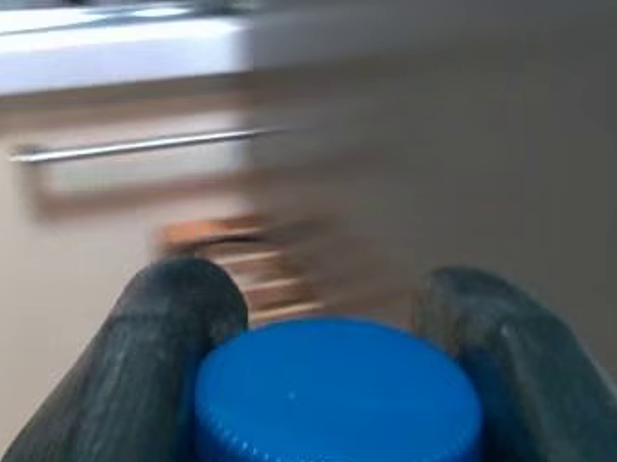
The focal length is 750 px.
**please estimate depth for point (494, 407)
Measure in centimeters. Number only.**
7.2

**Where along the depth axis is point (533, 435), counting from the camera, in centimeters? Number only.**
6.5

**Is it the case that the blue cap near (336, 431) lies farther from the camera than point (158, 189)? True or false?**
false

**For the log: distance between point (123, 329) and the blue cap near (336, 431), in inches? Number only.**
0.9

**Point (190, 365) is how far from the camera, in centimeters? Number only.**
7.3

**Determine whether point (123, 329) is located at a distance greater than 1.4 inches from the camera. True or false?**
true

